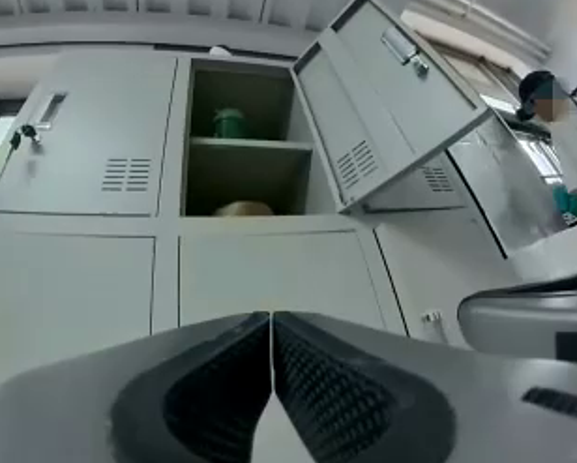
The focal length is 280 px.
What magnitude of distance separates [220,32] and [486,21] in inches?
198.10

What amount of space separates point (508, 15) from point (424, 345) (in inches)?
245.26

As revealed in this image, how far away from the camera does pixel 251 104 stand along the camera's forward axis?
0.674 metres

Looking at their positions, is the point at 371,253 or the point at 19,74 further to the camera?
the point at 19,74

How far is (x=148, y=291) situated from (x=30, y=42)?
1.697 metres

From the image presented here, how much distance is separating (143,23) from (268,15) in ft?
2.339

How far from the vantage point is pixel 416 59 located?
367 millimetres

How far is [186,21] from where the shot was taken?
118.7 cm

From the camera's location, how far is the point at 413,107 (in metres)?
0.375

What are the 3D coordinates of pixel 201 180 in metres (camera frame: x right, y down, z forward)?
(-0.191, -0.108, 0.594)

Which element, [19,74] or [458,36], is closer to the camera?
[19,74]

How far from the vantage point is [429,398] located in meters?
0.064

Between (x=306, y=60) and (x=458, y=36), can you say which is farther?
(x=458, y=36)

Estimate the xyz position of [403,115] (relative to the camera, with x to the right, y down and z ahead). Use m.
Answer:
(0.176, -0.169, 0.386)

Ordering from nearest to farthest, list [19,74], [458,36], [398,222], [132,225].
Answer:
[132,225] → [398,222] → [19,74] → [458,36]

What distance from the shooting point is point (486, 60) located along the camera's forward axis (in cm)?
394.4

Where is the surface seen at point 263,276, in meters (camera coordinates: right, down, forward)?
(-0.031, 0.057, 0.357)

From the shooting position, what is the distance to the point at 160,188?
373 millimetres

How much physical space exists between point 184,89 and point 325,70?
0.977 feet

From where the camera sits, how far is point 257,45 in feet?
4.367

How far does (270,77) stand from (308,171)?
0.864 ft

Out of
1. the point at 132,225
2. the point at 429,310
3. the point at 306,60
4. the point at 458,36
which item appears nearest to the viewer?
the point at 132,225

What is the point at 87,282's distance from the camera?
289mm
